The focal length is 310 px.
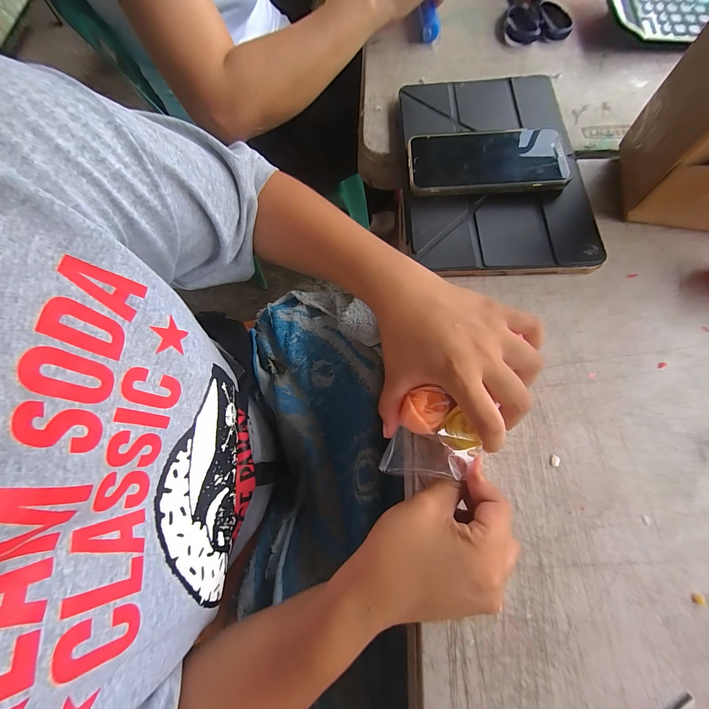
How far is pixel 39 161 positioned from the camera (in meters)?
0.145

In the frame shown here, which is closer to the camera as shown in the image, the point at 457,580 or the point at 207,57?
the point at 457,580

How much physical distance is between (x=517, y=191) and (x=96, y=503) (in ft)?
1.376

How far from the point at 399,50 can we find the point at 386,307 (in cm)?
43.6

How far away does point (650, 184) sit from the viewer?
0.289 meters

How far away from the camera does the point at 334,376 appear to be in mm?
376

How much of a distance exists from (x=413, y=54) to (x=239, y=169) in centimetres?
36.6

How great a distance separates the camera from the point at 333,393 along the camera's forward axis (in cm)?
37.6

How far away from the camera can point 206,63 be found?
359 millimetres

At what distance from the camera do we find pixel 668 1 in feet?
1.351

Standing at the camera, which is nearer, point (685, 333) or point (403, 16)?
point (685, 333)

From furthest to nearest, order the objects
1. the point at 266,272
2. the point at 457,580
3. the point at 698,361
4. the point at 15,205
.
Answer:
the point at 266,272
the point at 698,361
the point at 457,580
the point at 15,205

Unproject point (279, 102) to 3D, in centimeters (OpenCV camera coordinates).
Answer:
(-9.4, -31.5, 38.9)

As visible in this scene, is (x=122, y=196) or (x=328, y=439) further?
(x=328, y=439)

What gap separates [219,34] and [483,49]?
341 millimetres

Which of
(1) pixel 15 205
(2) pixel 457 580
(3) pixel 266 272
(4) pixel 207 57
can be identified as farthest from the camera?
(3) pixel 266 272

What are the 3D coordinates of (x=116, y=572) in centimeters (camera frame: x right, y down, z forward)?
(-13.1, 12.0, 17.1)

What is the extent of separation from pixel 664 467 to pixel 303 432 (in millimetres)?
325

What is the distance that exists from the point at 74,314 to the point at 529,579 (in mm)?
330

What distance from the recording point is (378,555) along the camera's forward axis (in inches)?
7.33

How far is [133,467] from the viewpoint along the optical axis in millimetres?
193

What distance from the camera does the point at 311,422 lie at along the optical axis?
369mm

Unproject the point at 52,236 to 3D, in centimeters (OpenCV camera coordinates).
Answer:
(-14.5, -5.6, 14.9)
